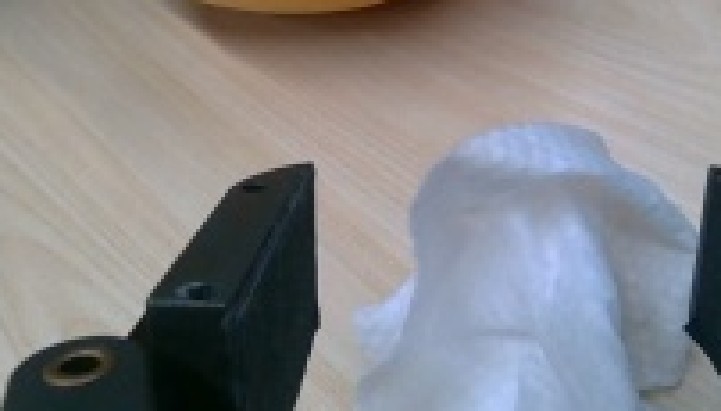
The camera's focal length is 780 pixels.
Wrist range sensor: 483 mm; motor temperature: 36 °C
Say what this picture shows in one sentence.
A crumpled white cloth or wipe sits between two black gripper fingers above a light wood-grain surface, with part of a yellow-orange object at the top edge.

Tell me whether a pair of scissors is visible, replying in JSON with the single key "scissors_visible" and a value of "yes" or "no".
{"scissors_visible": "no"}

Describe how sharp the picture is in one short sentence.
The picture is somewhat soft and blurry, with little fine detail.

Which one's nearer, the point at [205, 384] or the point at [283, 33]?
the point at [205, 384]

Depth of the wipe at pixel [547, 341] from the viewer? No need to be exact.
13 cm

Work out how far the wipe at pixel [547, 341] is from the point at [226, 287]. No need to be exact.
7 cm

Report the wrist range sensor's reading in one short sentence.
The wrist range sensor reads 483 mm.

